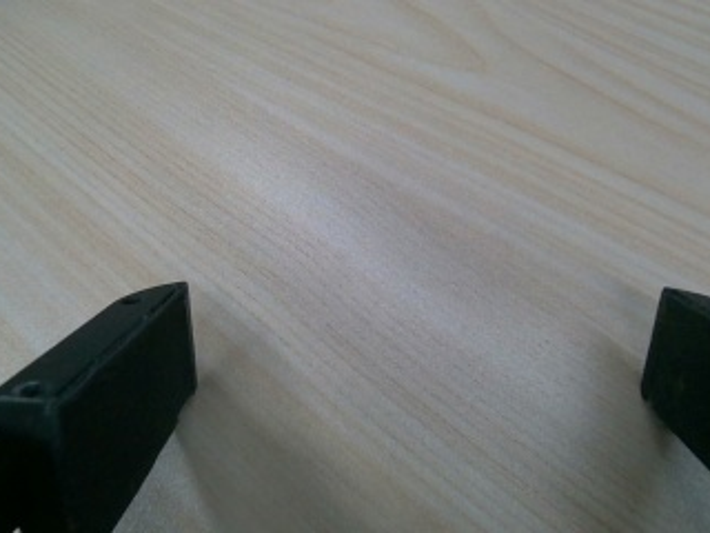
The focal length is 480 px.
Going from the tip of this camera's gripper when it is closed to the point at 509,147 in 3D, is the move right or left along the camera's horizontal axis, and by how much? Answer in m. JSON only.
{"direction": "right", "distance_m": 0.029}

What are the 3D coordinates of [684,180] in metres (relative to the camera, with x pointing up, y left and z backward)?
(0.022, -0.084, -0.120)

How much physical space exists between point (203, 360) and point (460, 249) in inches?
2.45

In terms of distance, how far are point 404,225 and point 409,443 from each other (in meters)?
0.050

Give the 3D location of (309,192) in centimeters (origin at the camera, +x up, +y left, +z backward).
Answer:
(1.9, 1.1, -12.1)

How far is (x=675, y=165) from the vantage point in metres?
0.122

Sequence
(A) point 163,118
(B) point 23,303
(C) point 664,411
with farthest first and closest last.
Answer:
(A) point 163,118 > (B) point 23,303 > (C) point 664,411

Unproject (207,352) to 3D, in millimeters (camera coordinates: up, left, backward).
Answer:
(-18, 31, -103)

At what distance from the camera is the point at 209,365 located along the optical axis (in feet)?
0.334

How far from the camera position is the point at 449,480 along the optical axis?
0.090 metres

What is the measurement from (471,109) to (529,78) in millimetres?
22

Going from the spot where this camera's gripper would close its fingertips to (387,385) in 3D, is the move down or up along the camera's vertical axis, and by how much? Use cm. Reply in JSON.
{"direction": "down", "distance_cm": 1.8}

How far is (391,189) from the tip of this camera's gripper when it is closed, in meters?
0.027

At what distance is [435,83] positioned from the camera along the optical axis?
13.8 centimetres

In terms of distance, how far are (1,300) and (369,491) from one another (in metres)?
0.091

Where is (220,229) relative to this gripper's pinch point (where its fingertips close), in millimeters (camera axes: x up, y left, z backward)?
(15, 45, -5)

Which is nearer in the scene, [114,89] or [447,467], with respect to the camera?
[447,467]

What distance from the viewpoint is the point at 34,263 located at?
0.114 meters

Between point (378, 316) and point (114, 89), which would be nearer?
point (378, 316)

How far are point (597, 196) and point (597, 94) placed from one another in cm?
3.6

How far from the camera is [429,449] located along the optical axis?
0.093 metres

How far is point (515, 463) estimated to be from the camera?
0.091 metres

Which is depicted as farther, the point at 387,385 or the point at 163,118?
the point at 163,118

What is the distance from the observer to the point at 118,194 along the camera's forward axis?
0.123 metres

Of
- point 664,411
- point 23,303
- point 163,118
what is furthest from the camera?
point 163,118

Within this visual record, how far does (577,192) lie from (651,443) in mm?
60

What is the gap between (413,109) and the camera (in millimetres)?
133
